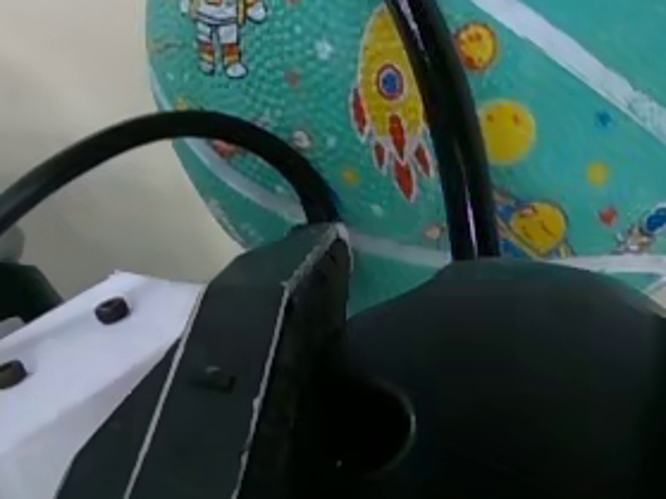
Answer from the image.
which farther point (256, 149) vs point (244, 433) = Point (256, 149).
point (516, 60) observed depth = 7.1 inches.
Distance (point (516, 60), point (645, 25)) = 1.1 inches.
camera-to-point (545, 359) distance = 3.1 inches.
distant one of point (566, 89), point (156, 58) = Point (156, 58).
